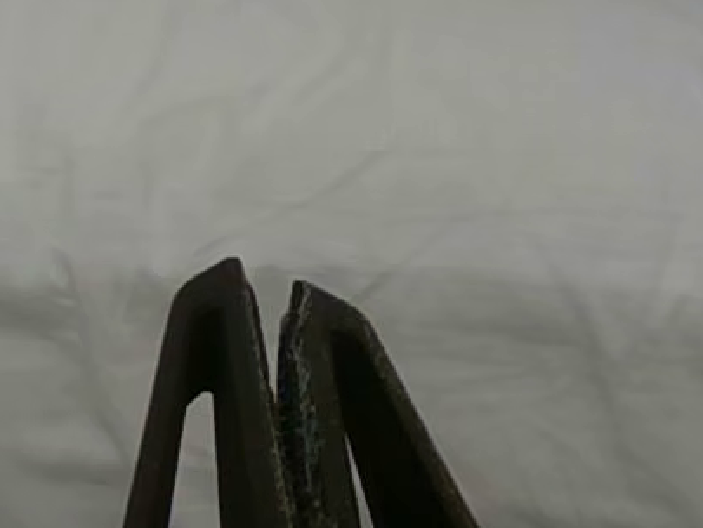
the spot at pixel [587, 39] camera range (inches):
14
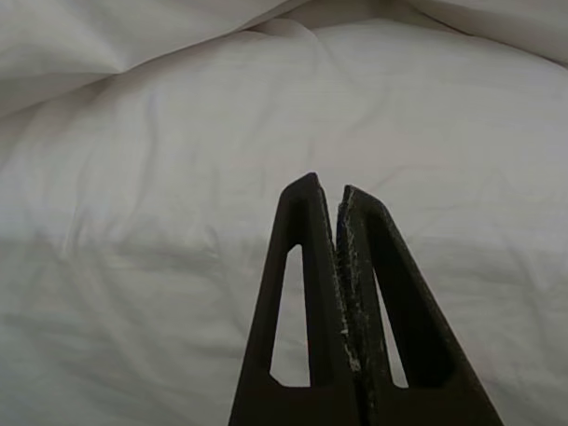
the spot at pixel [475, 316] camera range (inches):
11
